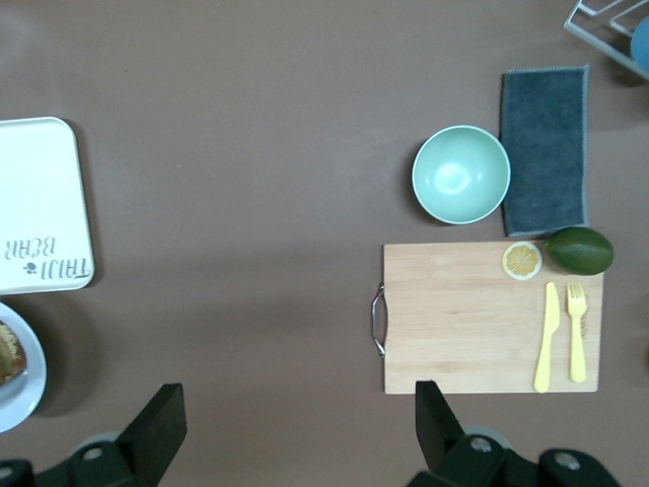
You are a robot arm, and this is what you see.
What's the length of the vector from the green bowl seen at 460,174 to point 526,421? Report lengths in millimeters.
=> Looks like 407 millimeters.
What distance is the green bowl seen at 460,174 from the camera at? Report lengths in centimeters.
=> Approximately 57.4 centimeters.
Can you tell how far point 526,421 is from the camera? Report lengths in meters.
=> Roughly 0.619 meters.
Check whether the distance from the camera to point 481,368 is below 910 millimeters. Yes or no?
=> Yes
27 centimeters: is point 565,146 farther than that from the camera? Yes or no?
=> Yes
